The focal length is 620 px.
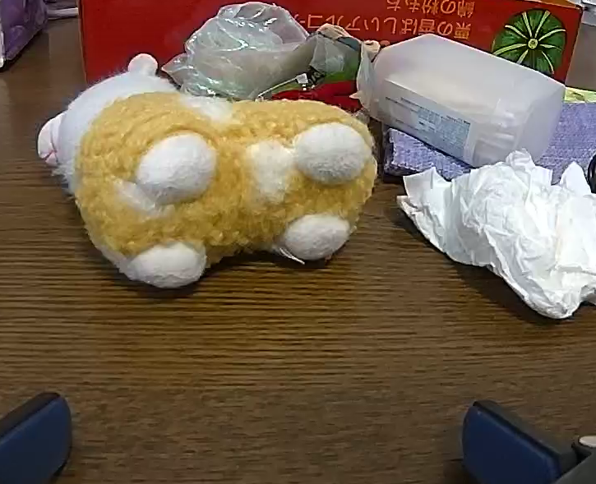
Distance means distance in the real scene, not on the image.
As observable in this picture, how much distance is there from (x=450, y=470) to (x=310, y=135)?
0.111 metres

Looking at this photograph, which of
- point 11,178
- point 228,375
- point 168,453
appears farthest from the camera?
point 11,178

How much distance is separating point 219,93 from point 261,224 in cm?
13.0

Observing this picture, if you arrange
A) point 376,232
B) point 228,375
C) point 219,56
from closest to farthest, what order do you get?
point 228,375, point 376,232, point 219,56

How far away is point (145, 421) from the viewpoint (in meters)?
0.159

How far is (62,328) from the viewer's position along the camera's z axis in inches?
7.35

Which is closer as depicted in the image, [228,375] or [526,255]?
[228,375]

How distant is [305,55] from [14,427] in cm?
25.9

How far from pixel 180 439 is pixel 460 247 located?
123mm

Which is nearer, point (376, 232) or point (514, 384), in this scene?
point (514, 384)

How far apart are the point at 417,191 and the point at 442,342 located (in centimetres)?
7.0

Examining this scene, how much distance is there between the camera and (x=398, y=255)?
23.3 cm

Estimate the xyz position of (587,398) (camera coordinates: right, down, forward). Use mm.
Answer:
(92, 49, 175)

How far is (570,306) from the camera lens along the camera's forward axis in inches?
7.78

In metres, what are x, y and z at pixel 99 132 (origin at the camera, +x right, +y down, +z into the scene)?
(-0.063, -0.035, 0.186)

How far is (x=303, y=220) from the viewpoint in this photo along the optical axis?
20.7 cm

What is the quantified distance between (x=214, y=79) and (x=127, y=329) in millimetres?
162

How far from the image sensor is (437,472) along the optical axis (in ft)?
0.496

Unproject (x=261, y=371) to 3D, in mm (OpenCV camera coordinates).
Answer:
(-11, 38, 179)

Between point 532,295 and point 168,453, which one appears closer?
point 168,453

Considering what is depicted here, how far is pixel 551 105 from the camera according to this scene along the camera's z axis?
0.281 meters

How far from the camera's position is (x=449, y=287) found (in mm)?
219

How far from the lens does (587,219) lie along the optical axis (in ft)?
0.708
